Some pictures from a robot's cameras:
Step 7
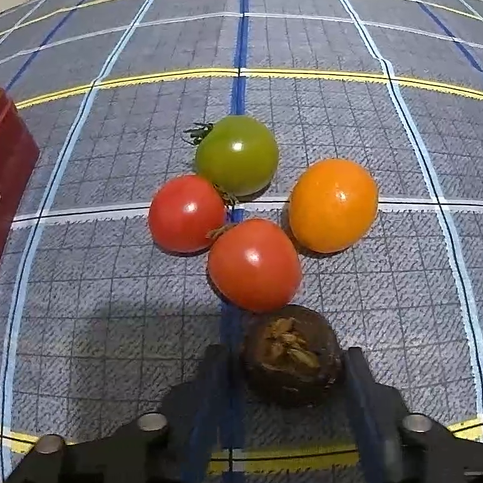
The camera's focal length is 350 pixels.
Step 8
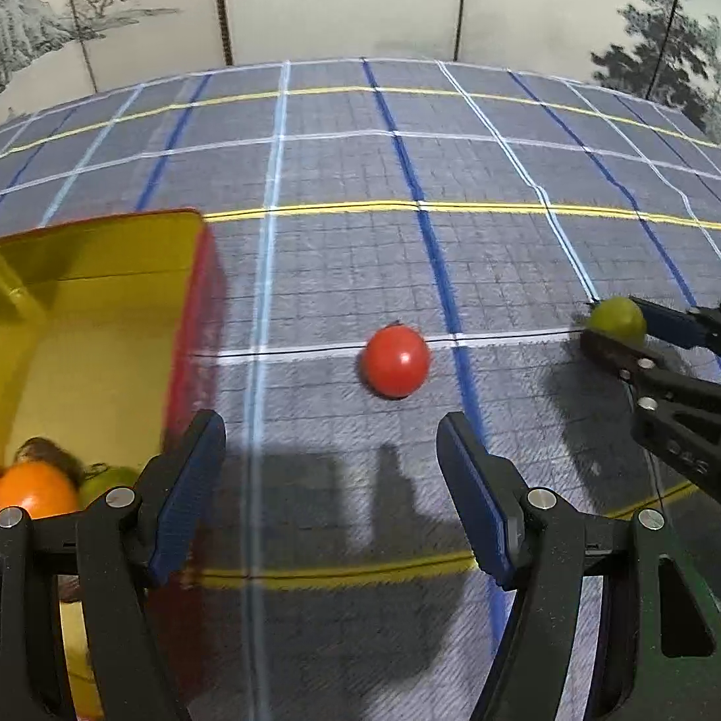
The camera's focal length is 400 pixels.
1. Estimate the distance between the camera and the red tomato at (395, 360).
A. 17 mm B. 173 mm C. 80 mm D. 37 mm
B
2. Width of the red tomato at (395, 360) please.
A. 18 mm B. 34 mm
B
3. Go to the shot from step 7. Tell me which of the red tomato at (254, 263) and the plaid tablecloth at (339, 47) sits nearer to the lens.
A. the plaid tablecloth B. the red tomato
B
